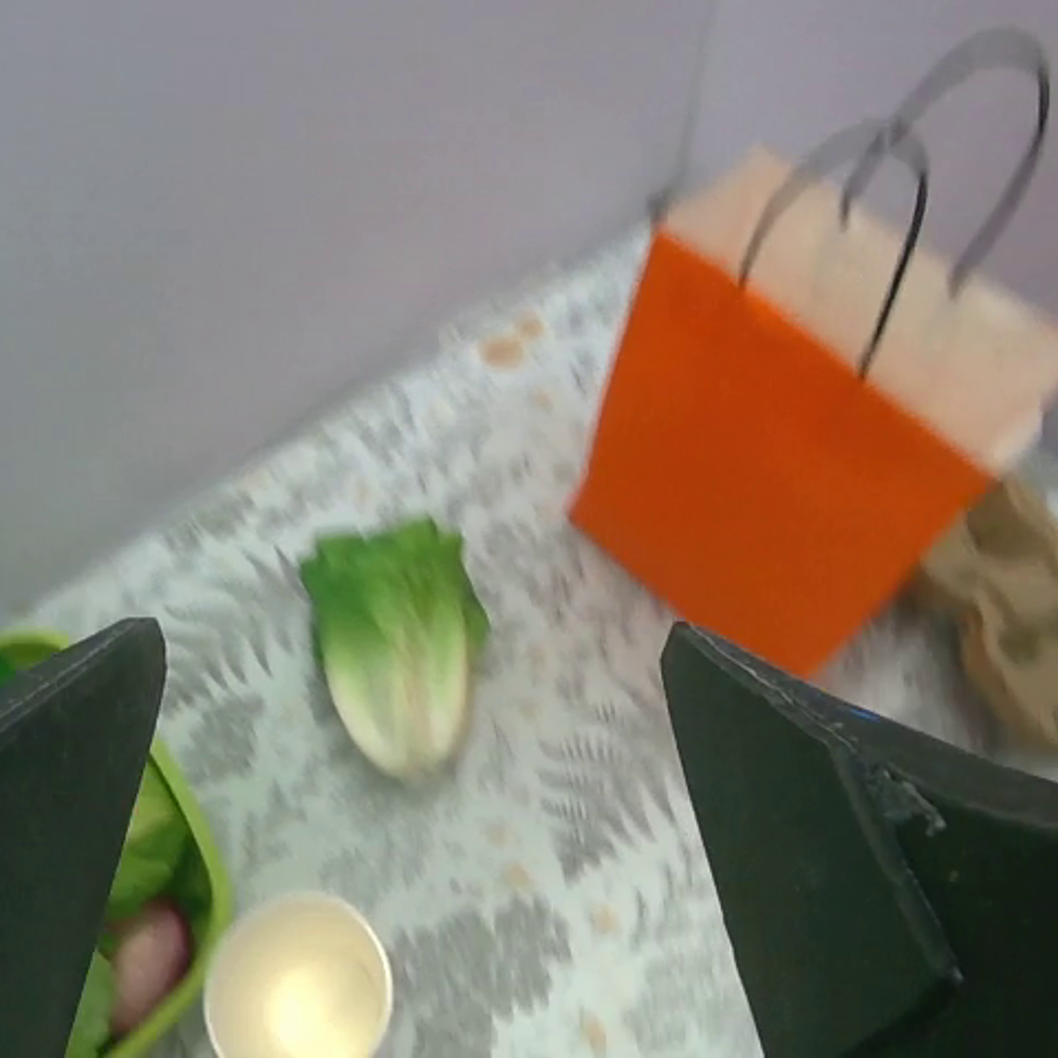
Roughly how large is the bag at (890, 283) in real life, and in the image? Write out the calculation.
Actual size: about 43.4 cm
Edge pixels: (628, 570), (1046, 113)
Size in pixels = sqrt((1046 - 628)^2 + (570 - 113)^2) = 619 px
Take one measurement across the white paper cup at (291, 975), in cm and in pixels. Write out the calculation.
Actual size: about 9.3 cm
Edge pixels: (208, 975), (391, 975)
Size in pixels = 391 - 208 = 183 px
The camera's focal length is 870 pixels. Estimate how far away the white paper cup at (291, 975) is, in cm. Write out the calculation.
Distance from the camera = focal length * actual size / size in pixels = 870 * 9.3 / 183 = 44.2 cm
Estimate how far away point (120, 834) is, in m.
0.131
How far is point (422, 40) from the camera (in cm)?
58.4
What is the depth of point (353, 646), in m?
0.554
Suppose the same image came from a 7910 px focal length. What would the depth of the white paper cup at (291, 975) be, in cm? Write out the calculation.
Distance from the camera = focal length * actual size / size in pixels = 7910 * 9.3 / 183 = 402.0 cm
